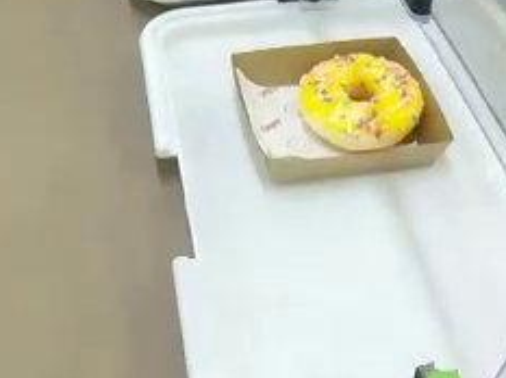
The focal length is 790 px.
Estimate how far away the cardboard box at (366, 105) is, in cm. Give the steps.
Actual span ≈ 14.8 cm
Edges: (244, 120), (434, 98)
Span in the image = √((434 − 244)² + (120 − 98)²) = 191 px
Distance = focal length × actual span / span in the image = 790 × 14.8 / 191 = 61.2 cm
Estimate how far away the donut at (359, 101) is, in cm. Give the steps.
Actual span ≈ 9.2 cm
Edges: (300, 102), (422, 102)
Span in the image = 422 − 300 = 122 px
Distance = focal length × actual span / span in the image = 790 × 9.2 / 122 = 59.6 cm
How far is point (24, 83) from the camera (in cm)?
67.7
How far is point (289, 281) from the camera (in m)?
0.494
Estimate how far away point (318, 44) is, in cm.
62.7
